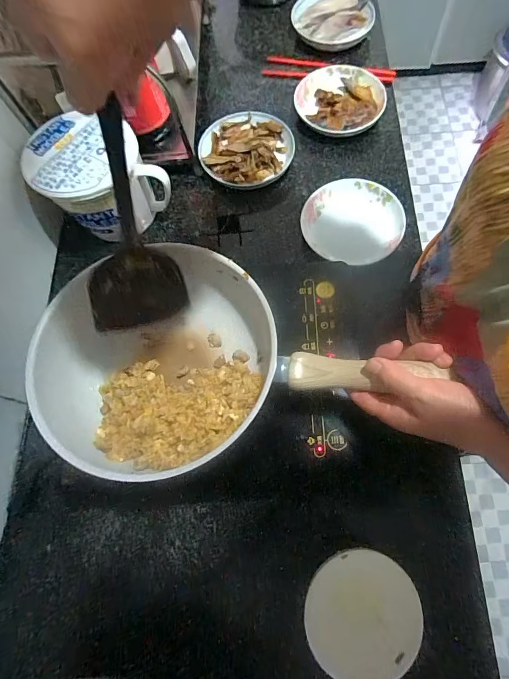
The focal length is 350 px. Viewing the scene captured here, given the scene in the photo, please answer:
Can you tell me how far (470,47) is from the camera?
177.4cm

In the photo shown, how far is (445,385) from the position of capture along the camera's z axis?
0.27 metres

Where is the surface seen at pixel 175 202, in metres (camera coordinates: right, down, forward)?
(-0.121, -0.221, 0.626)

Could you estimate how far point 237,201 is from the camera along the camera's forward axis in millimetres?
620

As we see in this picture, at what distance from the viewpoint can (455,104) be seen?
5.834 feet

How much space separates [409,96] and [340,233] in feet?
5.86

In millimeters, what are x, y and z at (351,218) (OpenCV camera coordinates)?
(159, -189, 562)

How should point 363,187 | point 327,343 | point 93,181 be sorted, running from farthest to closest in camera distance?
point 363,187 → point 93,181 → point 327,343

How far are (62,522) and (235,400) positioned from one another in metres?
0.29

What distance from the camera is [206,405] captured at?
1.247 ft

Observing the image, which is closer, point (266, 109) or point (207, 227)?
point (207, 227)

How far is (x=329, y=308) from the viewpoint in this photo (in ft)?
1.45

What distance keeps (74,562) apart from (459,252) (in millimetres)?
544

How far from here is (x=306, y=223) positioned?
56.3 centimetres

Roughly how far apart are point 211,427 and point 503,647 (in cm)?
129.5

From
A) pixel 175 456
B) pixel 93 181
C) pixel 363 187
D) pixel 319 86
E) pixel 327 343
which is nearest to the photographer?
pixel 175 456

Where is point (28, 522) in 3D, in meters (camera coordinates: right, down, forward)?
(-0.280, 0.236, 0.472)

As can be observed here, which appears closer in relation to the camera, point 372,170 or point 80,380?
point 80,380

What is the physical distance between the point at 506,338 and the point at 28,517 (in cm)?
56.9

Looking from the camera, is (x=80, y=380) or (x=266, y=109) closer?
(x=80, y=380)

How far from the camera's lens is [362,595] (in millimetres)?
348

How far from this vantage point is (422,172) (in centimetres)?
162.5

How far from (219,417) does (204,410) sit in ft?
0.06
